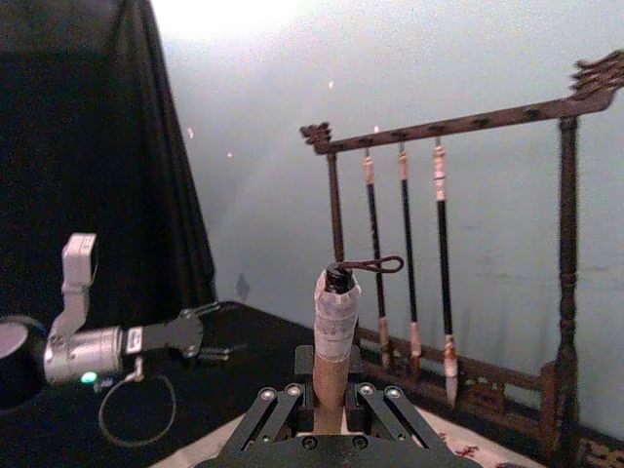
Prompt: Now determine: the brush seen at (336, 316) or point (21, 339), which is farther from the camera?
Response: Point (21, 339).

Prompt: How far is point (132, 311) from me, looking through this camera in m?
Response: 1.010 meters.

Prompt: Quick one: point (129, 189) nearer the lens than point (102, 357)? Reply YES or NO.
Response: NO.

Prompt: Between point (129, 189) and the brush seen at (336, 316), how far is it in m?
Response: 1.022 meters.

